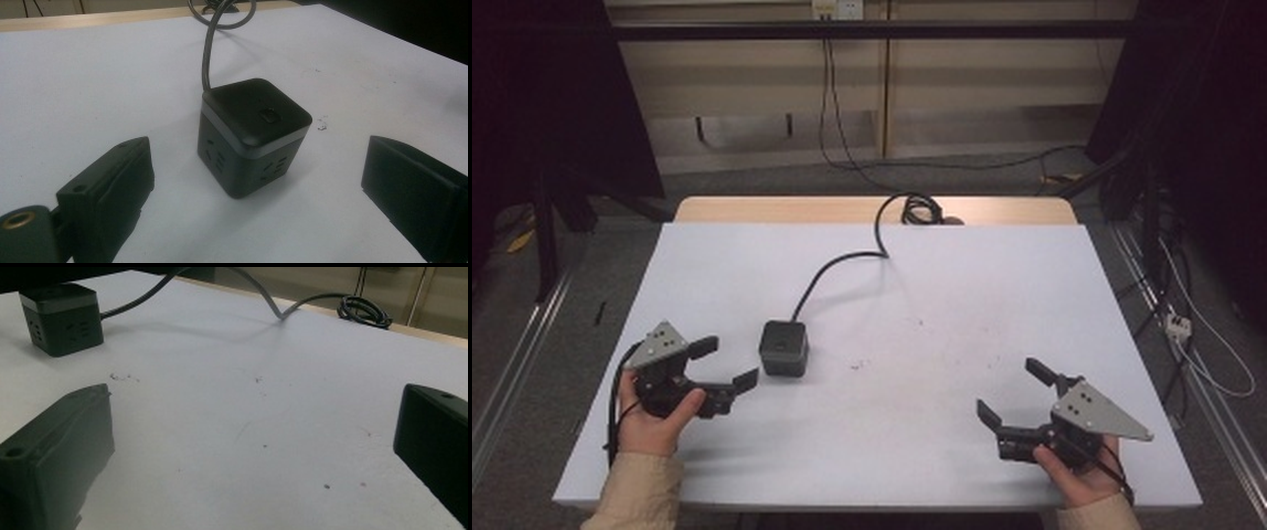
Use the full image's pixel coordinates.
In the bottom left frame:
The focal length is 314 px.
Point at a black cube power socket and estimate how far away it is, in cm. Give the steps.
Position in the image: (61, 318)
Edges: (28, 327), (98, 309)
Span in pixels = √((98 − 28)² + (327 − 309)²) = 72 px
Real span ≈ 7.0 cm
Depth = focal length × real span / span in pixels = 314 × 7.0 / 72 = 30.5 cm
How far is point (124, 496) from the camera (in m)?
0.171
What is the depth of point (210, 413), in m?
0.240
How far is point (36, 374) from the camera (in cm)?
28.4
